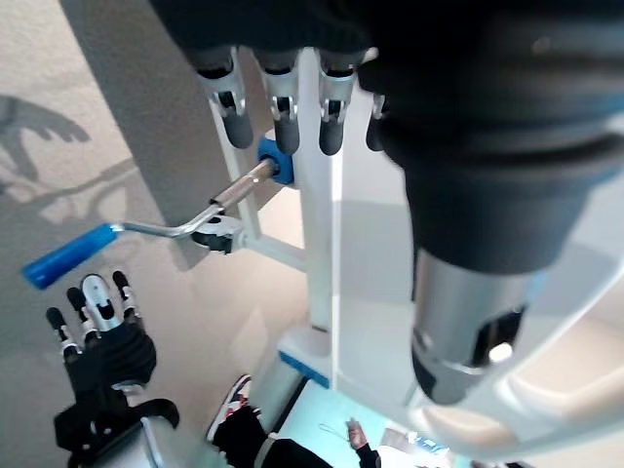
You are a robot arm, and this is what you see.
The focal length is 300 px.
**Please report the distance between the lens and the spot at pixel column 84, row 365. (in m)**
0.260 meters.

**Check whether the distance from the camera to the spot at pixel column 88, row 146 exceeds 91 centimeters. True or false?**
False.

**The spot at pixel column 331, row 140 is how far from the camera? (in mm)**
195 millimeters.

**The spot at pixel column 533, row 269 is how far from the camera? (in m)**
0.063 meters.

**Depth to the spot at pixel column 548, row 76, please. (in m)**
0.043 meters.

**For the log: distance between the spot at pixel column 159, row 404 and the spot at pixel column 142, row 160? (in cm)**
46.3 centimeters.

